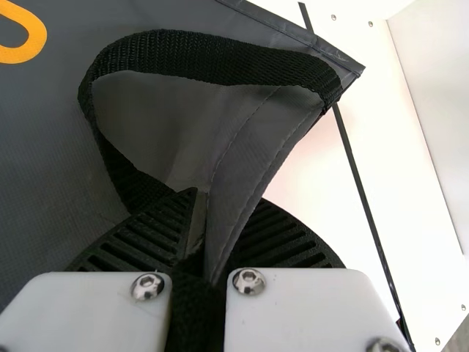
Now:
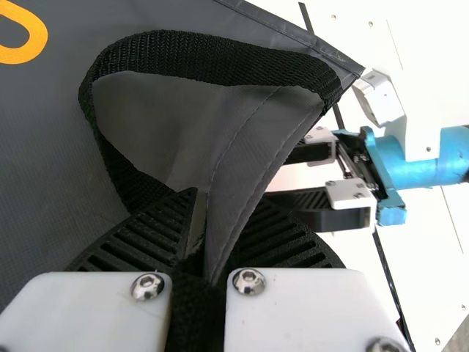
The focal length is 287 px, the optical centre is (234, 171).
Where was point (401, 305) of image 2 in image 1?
[401, 305]
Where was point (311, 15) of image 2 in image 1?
[310, 14]
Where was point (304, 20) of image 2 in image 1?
[304, 20]
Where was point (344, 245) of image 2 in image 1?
[344, 243]
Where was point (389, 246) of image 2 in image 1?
[389, 245]
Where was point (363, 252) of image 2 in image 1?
[363, 252]
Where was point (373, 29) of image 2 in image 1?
[372, 29]
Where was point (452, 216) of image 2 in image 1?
[452, 216]
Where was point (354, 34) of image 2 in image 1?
[354, 34]
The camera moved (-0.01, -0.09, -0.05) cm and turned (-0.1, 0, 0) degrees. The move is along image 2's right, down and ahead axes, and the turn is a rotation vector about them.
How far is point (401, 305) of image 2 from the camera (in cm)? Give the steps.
In image 1: (401, 305)
Lens distortion: small
With the camera's turn undone = (401, 305) rotated by (0.1, 0, 0) degrees = (401, 304)
Shift in y = 304 − 305 = -1 px, too small to triangulate
Estimated depth ≈ 49.4 cm
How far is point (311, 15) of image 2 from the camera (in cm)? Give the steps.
In image 1: (310, 14)
Lens distortion: small
With the camera's turn undone = (310, 14) rotated by (0.1, 0, 0) degrees = (310, 13)
Shift in y = 13 − 15 = -2 px, too small to triangulate
Estimated depth ≈ 53.1 cm
